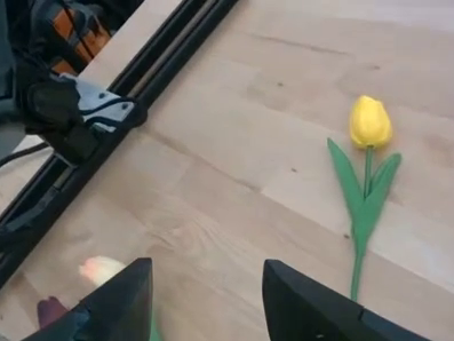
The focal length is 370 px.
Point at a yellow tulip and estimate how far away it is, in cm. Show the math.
Location: (371, 126)
Endpoints: (370, 97), (370, 145)
Apparent span = 145 − 97 = 48 px
Physical span ≈ 4.3 cm
Distance from the camera = focal length × physical span / apparent span = 370 × 4.3 / 48 = 33.1 cm
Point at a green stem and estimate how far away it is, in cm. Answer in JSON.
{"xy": [371, 149], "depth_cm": 33.5}
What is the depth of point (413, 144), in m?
0.325
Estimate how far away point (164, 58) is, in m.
0.503
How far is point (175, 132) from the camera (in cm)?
45.7
